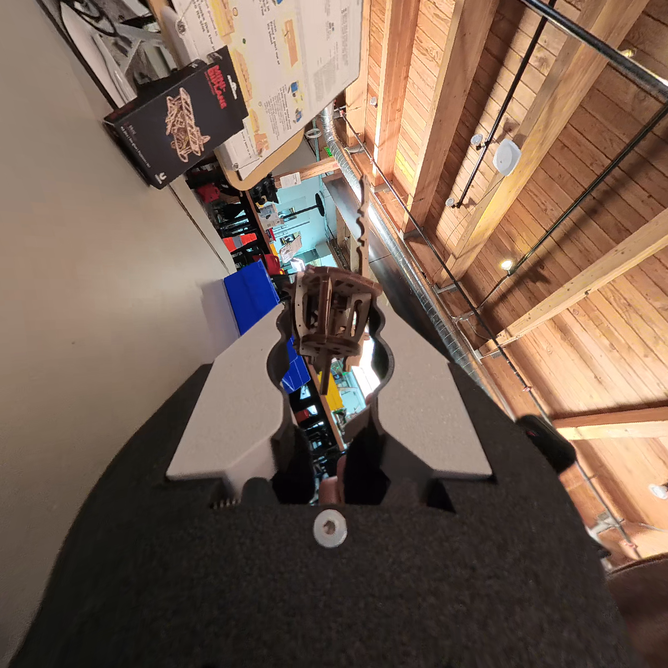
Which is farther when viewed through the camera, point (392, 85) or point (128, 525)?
point (392, 85)

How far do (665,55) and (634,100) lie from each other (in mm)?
228

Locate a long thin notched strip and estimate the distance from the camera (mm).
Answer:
[363,231], 159 mm

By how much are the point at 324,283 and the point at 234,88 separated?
503 mm

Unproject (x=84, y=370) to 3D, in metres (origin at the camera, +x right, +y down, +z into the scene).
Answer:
(-0.153, 0.022, 0.171)

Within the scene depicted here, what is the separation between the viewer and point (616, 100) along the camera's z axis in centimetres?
201.5

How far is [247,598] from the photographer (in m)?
0.042

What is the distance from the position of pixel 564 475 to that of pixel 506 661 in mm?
5032

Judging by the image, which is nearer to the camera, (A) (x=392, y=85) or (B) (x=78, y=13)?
(B) (x=78, y=13)

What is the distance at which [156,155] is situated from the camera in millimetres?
393

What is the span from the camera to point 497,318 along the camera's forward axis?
13.312 ft

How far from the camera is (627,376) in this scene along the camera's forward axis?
2671 mm

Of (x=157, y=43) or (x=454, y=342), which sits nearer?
(x=157, y=43)

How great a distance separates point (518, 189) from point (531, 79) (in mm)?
894

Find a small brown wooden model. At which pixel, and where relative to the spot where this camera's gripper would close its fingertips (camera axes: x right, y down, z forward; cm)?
(331,318), offset (-0.1, 0.7, -1.6)

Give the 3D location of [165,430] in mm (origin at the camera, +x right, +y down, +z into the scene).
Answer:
(-43, 25, 72)

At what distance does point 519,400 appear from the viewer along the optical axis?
403.7 cm

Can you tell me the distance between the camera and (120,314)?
0.747 ft

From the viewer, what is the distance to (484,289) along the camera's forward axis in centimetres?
413.1
